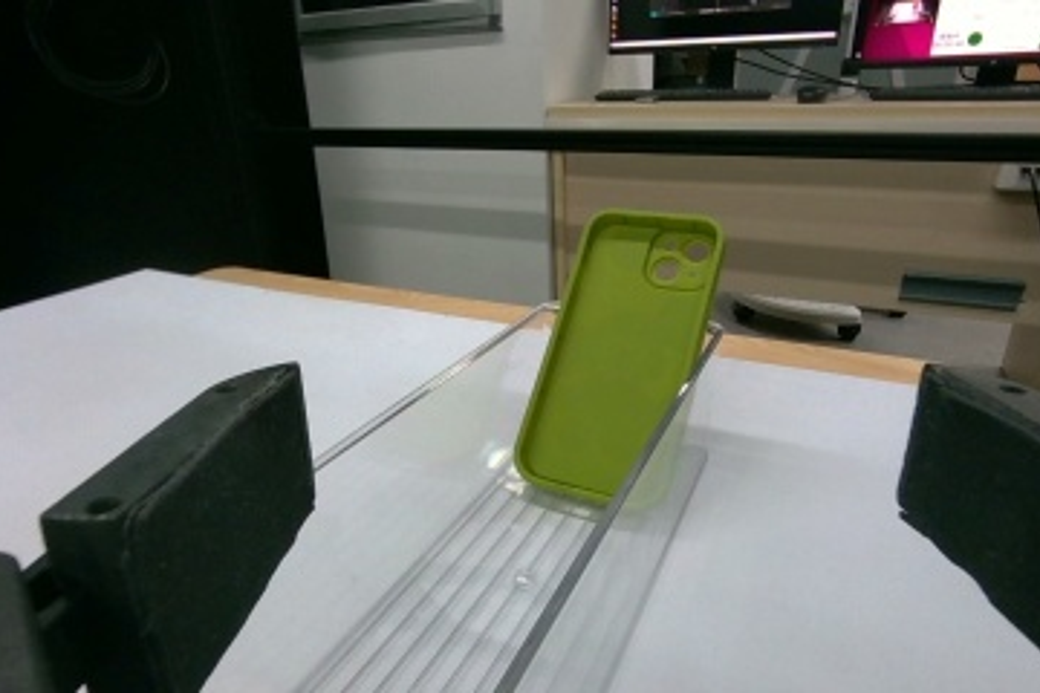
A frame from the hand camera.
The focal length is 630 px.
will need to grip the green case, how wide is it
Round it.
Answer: About 7 cm.
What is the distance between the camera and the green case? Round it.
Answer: About 32 cm.
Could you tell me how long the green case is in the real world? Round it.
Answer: About 15 cm.
